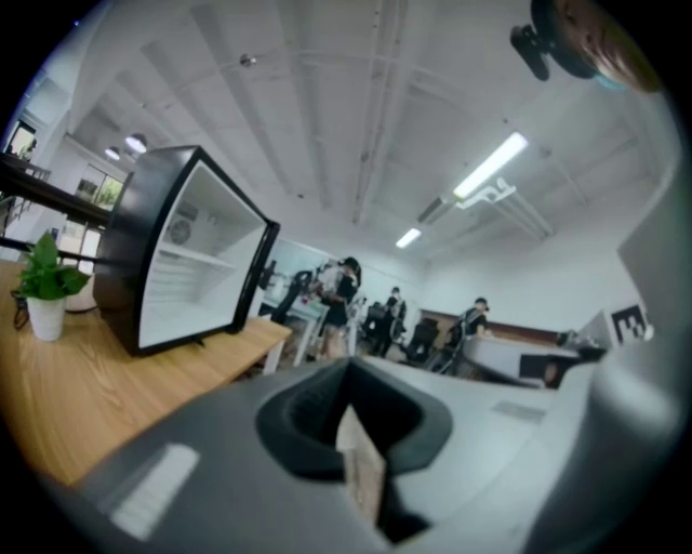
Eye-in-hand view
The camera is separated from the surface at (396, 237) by 513 centimetres.
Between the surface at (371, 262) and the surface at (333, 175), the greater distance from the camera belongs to the surface at (371, 262).
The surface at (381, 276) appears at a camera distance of 509 centimetres.
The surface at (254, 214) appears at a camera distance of 49 centimetres.
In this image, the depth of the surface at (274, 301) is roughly 160 centimetres.
